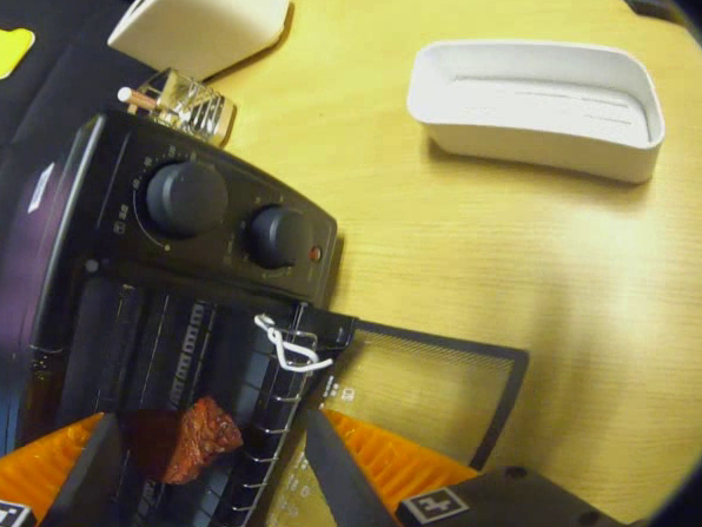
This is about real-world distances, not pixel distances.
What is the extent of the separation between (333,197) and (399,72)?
140mm

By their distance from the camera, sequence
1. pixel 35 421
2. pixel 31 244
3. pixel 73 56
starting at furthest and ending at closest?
pixel 73 56 → pixel 31 244 → pixel 35 421

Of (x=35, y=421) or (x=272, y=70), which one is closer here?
(x=35, y=421)

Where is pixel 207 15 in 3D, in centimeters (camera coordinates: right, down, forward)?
(-12.2, -31.1, 31.8)

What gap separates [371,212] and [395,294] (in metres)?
0.071

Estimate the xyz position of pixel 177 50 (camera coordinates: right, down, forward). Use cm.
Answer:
(-19.2, -31.8, 38.6)

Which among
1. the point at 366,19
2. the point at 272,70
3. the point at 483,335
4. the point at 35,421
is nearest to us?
the point at 35,421

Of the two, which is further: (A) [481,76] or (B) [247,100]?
(B) [247,100]

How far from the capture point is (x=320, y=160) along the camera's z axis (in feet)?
1.071

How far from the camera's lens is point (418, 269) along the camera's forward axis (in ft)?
0.835

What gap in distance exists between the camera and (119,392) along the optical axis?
0.946 feet

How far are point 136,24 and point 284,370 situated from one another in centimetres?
44.7

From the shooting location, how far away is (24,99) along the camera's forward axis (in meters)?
0.448

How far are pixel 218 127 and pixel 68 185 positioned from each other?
0.326m

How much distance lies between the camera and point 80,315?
0.123 meters

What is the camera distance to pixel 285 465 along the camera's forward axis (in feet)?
0.815

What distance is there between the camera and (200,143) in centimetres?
15.4

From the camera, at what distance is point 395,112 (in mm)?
291

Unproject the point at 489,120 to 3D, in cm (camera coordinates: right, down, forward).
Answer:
(8.4, -8.6, 19.3)

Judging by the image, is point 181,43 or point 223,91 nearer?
point 181,43

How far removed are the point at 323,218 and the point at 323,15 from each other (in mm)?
331

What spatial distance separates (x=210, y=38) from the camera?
1.195 feet

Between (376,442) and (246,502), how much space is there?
0.486 feet
